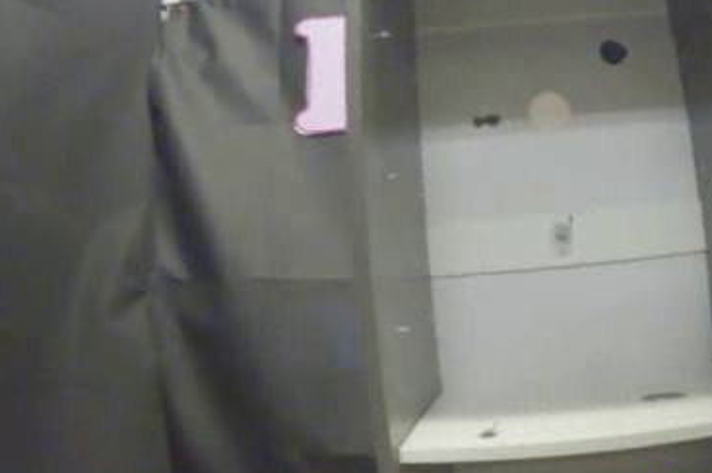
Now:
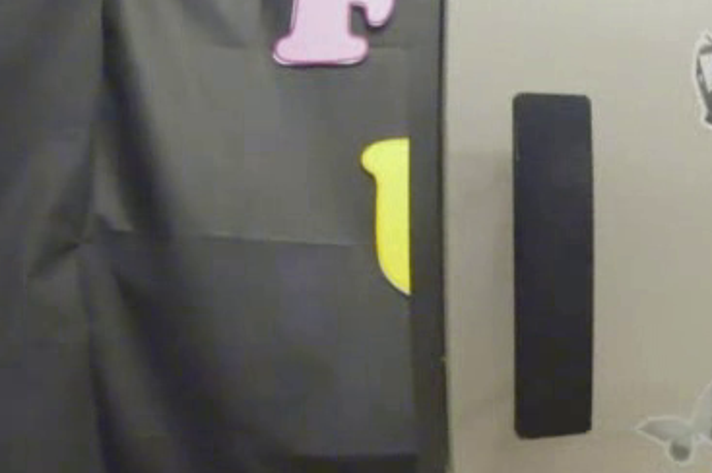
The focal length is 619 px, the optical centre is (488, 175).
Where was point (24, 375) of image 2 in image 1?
[117, 406]
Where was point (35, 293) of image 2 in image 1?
[126, 329]
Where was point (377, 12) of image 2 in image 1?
hidden
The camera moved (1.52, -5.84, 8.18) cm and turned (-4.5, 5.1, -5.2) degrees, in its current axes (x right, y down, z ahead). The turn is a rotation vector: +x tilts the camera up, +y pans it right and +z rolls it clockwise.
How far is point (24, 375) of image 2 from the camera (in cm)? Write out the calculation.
Same point in image 1: (117, 406)
Lens distortion: too large to triangulate
Depth by eye ≈ 86.6 cm
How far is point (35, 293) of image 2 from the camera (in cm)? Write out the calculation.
Same point in image 1: (126, 329)
Lens distortion: too large to triangulate
Depth by eye ≈ 94.1 cm
